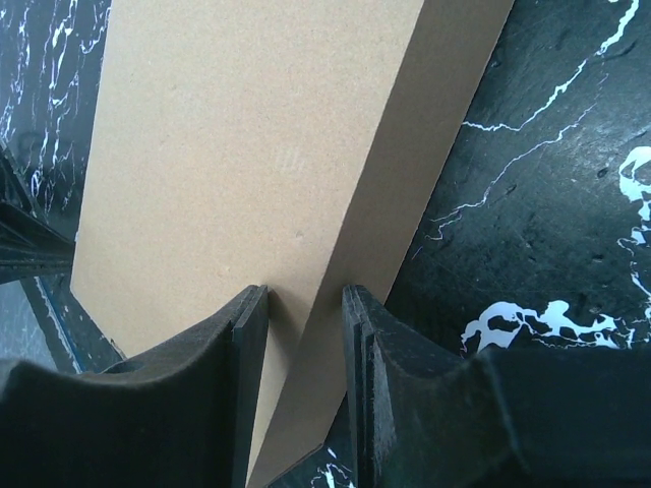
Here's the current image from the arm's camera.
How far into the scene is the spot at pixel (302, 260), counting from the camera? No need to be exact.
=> 137 mm
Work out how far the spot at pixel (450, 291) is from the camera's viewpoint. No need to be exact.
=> 169 mm
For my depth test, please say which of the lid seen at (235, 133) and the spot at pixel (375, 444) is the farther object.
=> the lid seen at (235, 133)
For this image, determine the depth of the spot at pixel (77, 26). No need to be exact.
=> 383 mm
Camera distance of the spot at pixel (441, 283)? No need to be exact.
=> 171 mm
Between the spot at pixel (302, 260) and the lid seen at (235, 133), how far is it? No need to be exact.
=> 58 mm
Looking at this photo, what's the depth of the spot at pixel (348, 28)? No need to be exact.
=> 122 mm
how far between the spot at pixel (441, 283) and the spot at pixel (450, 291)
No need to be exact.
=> 5 mm
